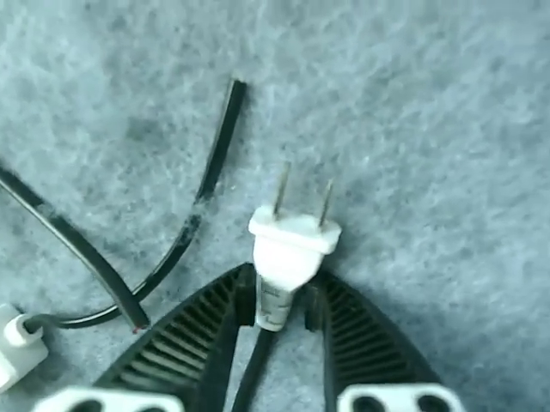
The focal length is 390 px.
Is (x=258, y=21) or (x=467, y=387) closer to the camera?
(x=258, y=21)

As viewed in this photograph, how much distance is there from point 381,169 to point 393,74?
0.029 metres

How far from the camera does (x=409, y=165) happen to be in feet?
0.409

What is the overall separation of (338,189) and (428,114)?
36 mm

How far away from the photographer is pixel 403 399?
7.6 cm

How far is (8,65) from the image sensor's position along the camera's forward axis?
14.3cm

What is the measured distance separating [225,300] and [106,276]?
67 millimetres

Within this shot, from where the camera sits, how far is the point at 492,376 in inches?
5.57

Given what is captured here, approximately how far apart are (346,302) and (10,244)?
153 millimetres

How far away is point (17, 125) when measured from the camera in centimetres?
15.1

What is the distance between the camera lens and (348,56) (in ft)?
0.388

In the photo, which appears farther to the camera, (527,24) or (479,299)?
(479,299)

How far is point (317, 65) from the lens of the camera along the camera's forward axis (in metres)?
0.121

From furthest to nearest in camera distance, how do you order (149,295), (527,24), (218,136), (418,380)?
1. (149,295)
2. (218,136)
3. (527,24)
4. (418,380)

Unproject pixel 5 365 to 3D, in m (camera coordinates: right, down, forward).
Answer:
(-0.124, 0.070, 0.170)

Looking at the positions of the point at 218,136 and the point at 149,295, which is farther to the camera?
the point at 149,295

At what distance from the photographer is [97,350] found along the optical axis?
0.183 meters

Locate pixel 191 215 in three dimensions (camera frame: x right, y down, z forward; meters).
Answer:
(-0.036, 0.003, 0.147)

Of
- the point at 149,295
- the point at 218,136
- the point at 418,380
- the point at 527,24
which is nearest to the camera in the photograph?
the point at 418,380

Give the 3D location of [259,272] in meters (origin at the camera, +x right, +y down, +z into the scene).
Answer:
(-0.008, 0.021, 0.122)

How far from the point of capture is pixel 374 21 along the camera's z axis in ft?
0.373

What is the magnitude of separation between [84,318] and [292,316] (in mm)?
95

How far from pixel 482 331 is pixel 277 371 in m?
0.079
